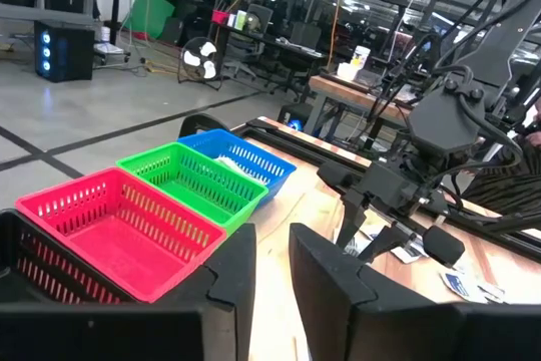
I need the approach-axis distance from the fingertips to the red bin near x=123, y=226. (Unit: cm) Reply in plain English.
22.4 cm along the approach axis.
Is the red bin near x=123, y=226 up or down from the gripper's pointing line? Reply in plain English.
You'd move down.
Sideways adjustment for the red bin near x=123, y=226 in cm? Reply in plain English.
14.5 cm left, roughly.
